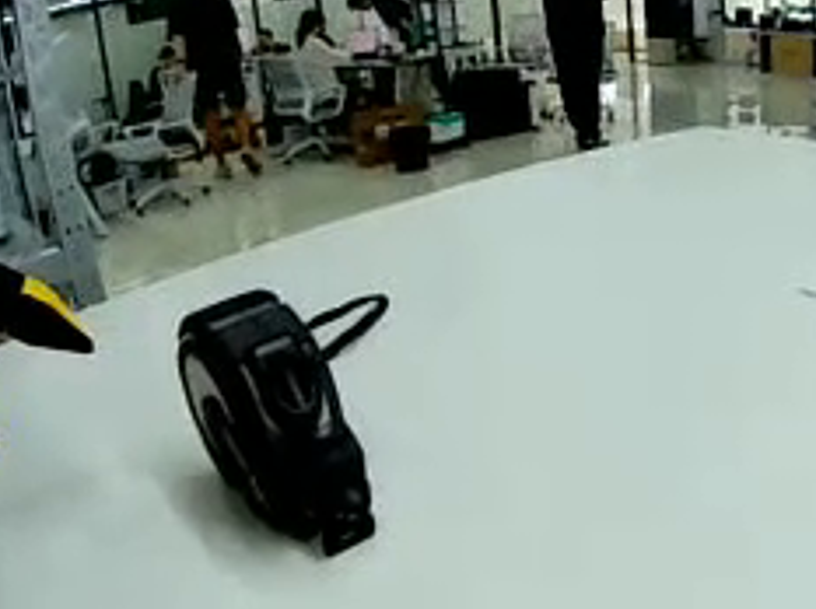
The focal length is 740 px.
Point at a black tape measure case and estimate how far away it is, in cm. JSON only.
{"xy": [257, 365], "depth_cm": 26.5}
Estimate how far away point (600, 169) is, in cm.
83.0
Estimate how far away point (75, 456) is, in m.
0.36
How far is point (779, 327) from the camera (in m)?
0.41
